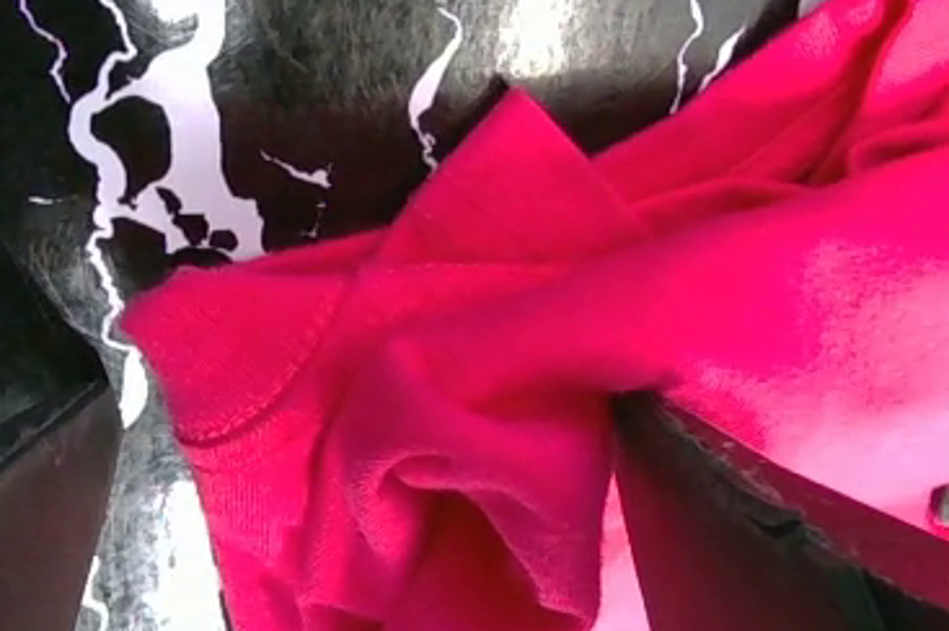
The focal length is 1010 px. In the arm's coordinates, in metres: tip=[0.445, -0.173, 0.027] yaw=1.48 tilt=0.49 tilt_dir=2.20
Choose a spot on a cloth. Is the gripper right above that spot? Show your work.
Cloth: pixel (901, 252)
Spot straight below the gripper: (355, 406)
Error right in the picture ≈ 0.069 m
Error up in the picture ≈ 0.027 m
Picture right, in the arm's axes = (cos(yaw), sin(yaw)) = (cos(1.48), sin(1.48)) = (0.091, 0.996)
Picture up, in the arm's axes = (-sin(yaw), cos(yaw)) = (-0.996, 0.091)
Move = error right · picture right + error up · picture up = 0.069 · (0.091, 0.996) + 0.027 · (-0.996, 0.091) = (-0.021, 0.071) m
New position = tip + move = (0.445, -0.173) + (-0.021, 0.071) = (0.424, -0.102) m
Distance to move = √((-0.021)² + 0.071²) = 0.074 m
Lined up (within 0.02 m)? 0.074 ≥ 0.02, so no
